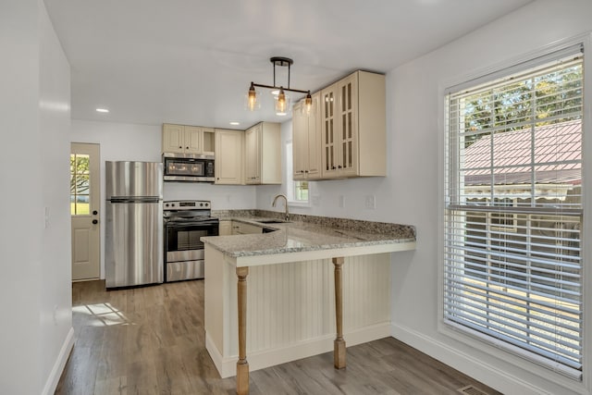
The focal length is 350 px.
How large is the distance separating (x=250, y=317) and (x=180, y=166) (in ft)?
11.0

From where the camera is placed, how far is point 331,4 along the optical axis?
6.56ft

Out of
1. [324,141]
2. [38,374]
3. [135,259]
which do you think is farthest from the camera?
[135,259]

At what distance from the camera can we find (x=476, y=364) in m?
2.33

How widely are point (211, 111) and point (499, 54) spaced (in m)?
3.25

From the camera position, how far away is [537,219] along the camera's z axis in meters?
2.01

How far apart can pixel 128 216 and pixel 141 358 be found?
2532 mm

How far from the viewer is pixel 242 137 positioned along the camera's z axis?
5.70m

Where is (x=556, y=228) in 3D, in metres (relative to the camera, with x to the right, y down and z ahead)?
(1.44, 0.17, 1.92)

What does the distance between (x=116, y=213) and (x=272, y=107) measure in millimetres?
2529

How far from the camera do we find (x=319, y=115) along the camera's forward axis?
347 cm

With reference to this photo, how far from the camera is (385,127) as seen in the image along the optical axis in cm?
309

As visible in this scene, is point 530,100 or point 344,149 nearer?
point 530,100

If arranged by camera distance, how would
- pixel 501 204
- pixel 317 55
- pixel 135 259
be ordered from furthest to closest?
pixel 135 259 → pixel 317 55 → pixel 501 204

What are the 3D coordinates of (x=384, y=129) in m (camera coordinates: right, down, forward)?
(0.78, -0.60, 3.09)

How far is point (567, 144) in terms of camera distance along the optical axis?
1.87 m

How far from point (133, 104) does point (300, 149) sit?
2.09 metres

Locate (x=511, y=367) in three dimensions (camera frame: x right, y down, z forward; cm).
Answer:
(132, 104, 213)

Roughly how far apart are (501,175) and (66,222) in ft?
10.5

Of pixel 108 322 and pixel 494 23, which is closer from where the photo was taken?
pixel 494 23

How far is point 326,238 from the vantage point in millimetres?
2779

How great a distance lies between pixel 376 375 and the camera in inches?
95.6

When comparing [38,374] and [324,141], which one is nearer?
[38,374]
